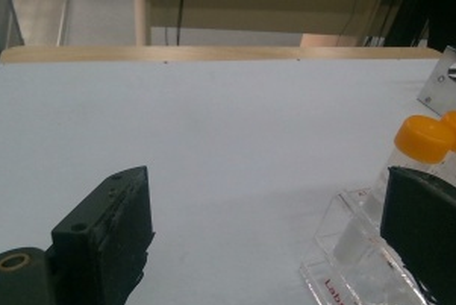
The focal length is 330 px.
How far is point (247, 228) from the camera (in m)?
0.239
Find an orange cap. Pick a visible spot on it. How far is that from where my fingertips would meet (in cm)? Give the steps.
Where the fingertips would meet: pixel (262, 187), depth ≈ 11.2 cm
Orange cap: pixel (423, 140), depth ≈ 13.0 cm
Ahead = object depth - fingertip depth = 13.0 - 11.2 = 1.8 cm
Right of the fingertips ≈ 6.6 cm
Down from the fingertips ≈ -1.8 cm
Distance = √(ahead² + right² + down²) = √(1.8² + 6.6² + (-1.8)²) = 7.1 cm
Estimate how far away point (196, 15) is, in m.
1.503
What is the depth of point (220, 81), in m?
0.406
